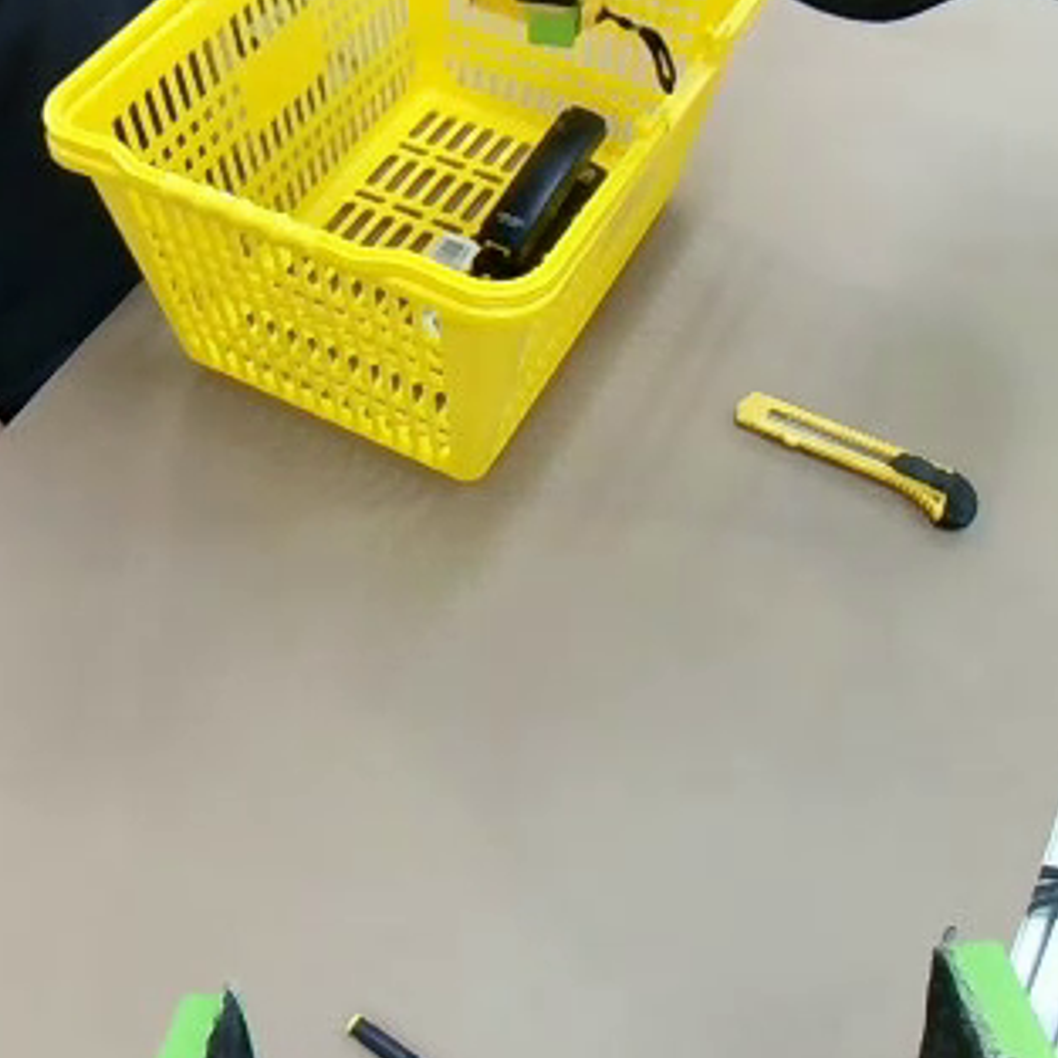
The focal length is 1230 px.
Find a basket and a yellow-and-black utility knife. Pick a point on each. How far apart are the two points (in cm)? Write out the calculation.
Basket: pixel (309, 116), depth ~ 67.7 cm
Yellow-and-black utility knife: pixel (934, 488), depth ~ 64.6 cm
Difference in the image plane ~ 41.8 cm
Depth difference = 67.7 - 64.6 = 3.1 cm
Straight-line distance = sqrt(difference in the image plane**2 + depth difference**2) = sqrt(41.8**2 + 3.1**2) = 41.9 cm
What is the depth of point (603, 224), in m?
0.50
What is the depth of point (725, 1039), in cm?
51.6
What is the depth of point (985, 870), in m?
0.56
